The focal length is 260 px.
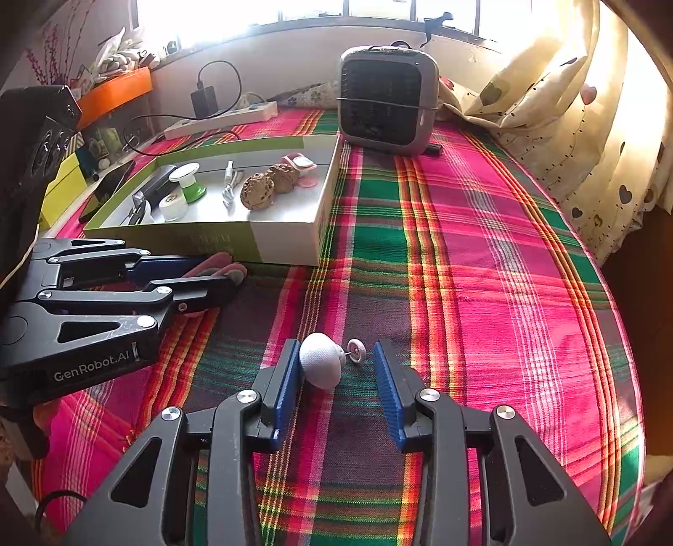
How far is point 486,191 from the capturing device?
231mm

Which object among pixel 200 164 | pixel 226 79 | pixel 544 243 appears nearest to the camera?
pixel 544 243

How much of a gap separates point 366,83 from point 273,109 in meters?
0.281

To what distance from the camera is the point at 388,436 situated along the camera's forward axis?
10.1 cm

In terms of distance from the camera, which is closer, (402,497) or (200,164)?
(402,497)

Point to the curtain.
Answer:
[589,126]

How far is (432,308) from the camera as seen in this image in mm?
144

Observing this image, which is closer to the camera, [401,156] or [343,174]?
[343,174]

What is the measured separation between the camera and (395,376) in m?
0.088

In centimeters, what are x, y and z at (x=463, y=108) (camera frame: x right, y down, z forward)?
(24.1, -32.4, 36.0)

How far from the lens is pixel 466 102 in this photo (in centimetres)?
35.9

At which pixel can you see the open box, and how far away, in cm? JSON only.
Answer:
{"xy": [286, 248], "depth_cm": 15.6}

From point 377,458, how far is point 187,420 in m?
0.081

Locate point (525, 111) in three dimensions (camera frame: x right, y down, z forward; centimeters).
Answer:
(33.2, -29.6, 28.2)

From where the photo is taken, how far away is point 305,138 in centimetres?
23.3

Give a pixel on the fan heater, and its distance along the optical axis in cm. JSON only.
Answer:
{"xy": [385, 99], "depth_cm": 22.7}

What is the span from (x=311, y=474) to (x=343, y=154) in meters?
0.300

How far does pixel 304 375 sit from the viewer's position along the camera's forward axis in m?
0.108

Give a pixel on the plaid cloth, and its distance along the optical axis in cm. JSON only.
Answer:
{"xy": [484, 261], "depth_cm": 16.7}

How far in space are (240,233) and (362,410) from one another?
0.393 ft

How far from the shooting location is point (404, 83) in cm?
20.3
